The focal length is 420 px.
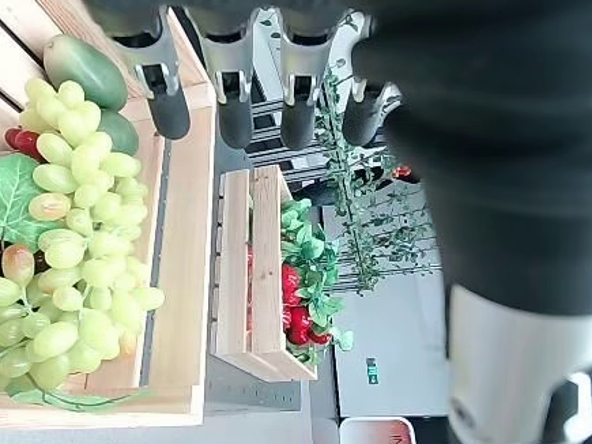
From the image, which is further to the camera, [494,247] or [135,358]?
[135,358]

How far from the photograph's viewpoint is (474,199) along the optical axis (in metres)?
0.060

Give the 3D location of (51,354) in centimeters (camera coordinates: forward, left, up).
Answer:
(21.5, 12.8, -6.9)

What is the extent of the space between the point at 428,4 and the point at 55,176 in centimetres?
26.5

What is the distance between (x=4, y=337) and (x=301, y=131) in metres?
0.189

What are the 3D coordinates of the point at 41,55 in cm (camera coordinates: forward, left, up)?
(38.5, 22.1, 14.3)

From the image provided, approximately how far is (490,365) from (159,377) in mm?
299

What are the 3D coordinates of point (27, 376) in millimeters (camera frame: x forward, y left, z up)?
(223, 146, -84)

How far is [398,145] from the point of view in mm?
67

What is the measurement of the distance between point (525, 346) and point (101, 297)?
0.821 ft

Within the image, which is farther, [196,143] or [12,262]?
[196,143]

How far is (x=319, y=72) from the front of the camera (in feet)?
0.499

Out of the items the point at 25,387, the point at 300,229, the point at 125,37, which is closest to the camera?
the point at 125,37

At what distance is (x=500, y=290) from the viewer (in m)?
0.063

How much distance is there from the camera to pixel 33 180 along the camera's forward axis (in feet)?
0.870

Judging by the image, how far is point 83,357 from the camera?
232 millimetres

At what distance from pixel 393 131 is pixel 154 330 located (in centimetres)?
32.5

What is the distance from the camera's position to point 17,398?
0.751 feet

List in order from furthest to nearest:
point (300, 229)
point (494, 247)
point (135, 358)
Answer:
point (300, 229), point (135, 358), point (494, 247)

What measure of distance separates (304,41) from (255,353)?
0.566 metres

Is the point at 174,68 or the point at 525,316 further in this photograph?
the point at 174,68

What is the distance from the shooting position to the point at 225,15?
11.9cm

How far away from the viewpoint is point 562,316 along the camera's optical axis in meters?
0.060
